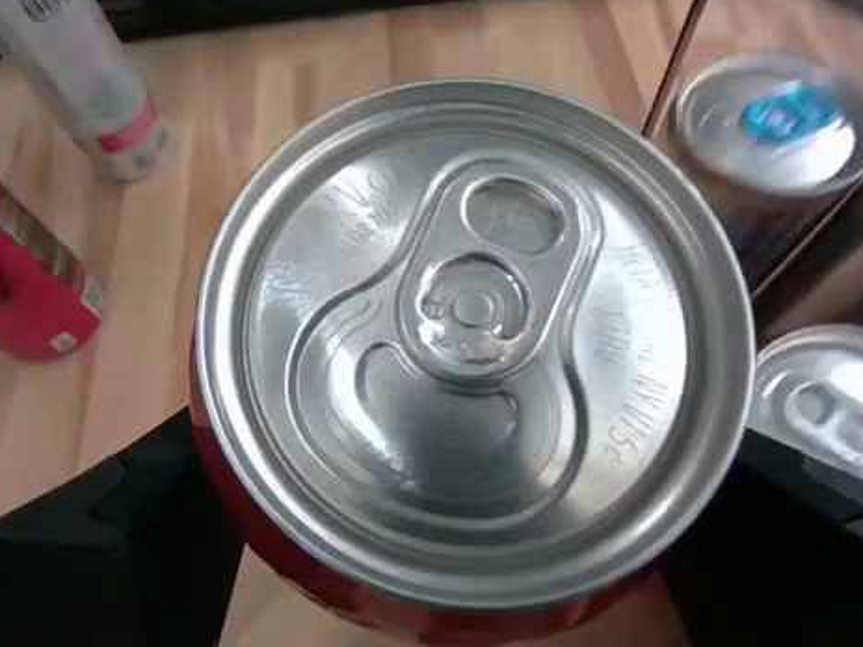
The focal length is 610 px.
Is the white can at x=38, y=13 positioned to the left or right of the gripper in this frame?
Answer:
left
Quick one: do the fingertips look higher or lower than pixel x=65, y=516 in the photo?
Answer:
higher
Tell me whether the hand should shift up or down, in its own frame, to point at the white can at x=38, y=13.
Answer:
up
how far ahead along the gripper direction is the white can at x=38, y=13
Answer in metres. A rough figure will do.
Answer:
0.23
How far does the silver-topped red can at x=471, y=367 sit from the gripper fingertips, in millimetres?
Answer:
50
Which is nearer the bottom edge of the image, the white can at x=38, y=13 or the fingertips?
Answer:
the fingertips
